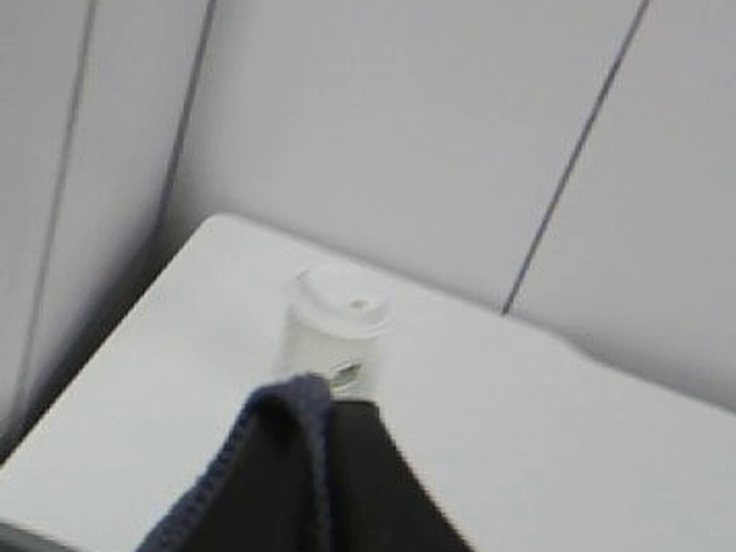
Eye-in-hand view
**camera to the spot at pixel (681, 204) distance pls
A. 104 centimetres B. 228 centimetres C. 501 centimetres**
A.

**How far off is the spot at pixel (363, 122) from whoever took this picture?
A. 40 centimetres B. 25 centimetres C. 105 centimetres D. 65 centimetres**
C.

**Check whether the distance from the camera to the spot at pixel (124, 1) exceeds 39 centimetres.
A. No B. Yes**
B.

**At what distance from the camera does the spot at pixel (495, 202) appear?
A. 11 centimetres B. 49 centimetres C. 23 centimetres D. 107 centimetres**
D.

**In this picture, how far from the camera is the spot at pixel (233, 66)?
A. 104 centimetres B. 224 centimetres**
A.

**Tell me the distance from the viewpoint to the spot at pixel (438, 190).
A. 107 centimetres B. 62 centimetres**
A.

**distance from camera to the spot at pixel (254, 25)?
A. 102 centimetres B. 24 centimetres C. 49 centimetres D. 12 centimetres**
A.

